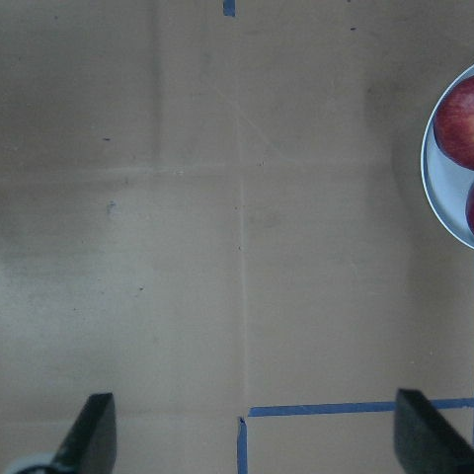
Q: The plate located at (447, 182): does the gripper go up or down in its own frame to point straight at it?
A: up
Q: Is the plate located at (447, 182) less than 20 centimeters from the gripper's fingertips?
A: no
